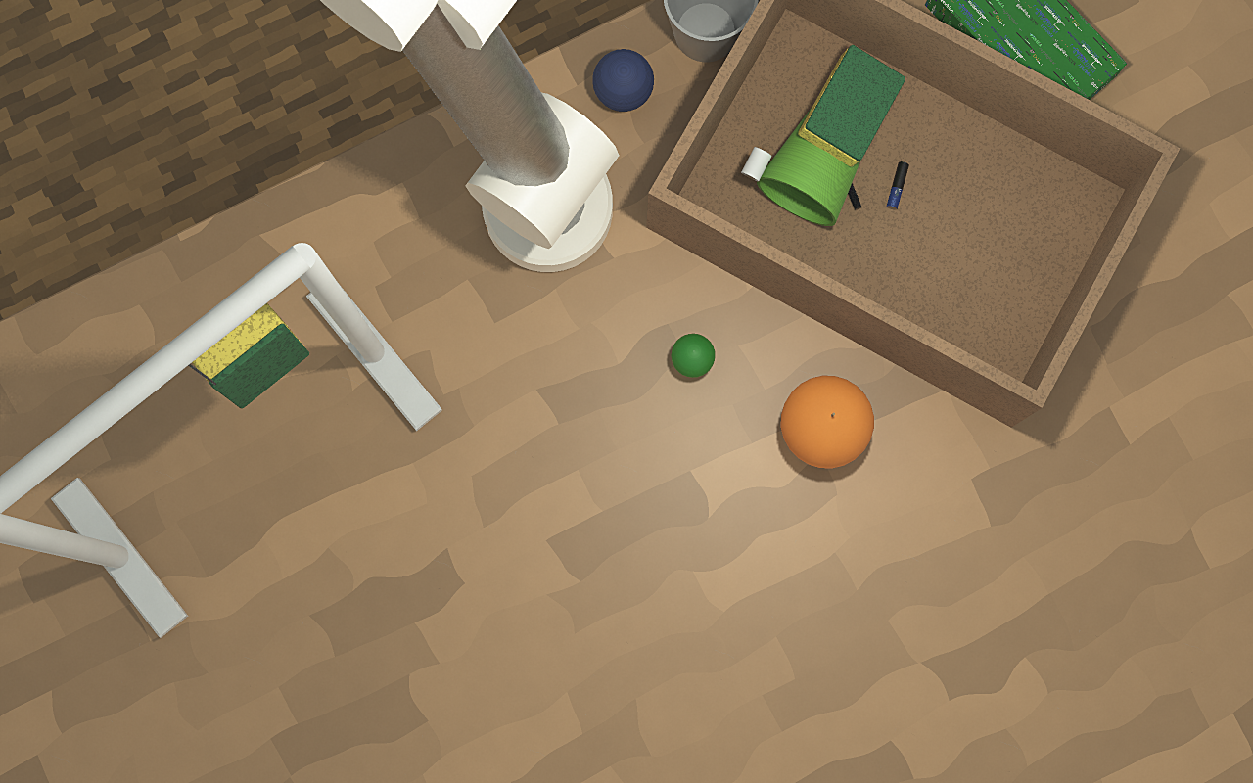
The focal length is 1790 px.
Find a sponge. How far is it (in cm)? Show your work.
Position in the image: (852, 106)
Endpoints: (826, 151), (877, 60)
Apparent span = √((877 - 826)² + (151 - 60)²) = 104 px
Real span ≈ 9.3 cm
Depth = focal length × real span / apparent span = 1790 × 9.3 / 104 = 160.1 cm
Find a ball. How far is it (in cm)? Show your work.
Position in the image: (623, 80)
Endpoints: (623, 49), (623, 111)
Apparent span = 111 - 49 = 62 px
Real span ≈ 5.5 cm
Depth = focal length × real span / apparent span = 1790 × 5.5 / 62 = 158.8 cm
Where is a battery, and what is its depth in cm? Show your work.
Position in the image: (898, 185)
Endpoints: (891, 209), (904, 162)
Apparent span = √((904 - 891)² + (209 - 162)²) = 49 px
Real span ≈ 4.6 cm
Depth = focal length × real span / apparent span = 1790 × 4.6 / 49 = 168.0 cm
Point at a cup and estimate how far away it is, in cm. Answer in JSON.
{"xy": [708, 24], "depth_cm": 167.8}
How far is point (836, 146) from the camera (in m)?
1.557
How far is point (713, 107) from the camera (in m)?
1.547
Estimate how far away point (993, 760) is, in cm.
157.6
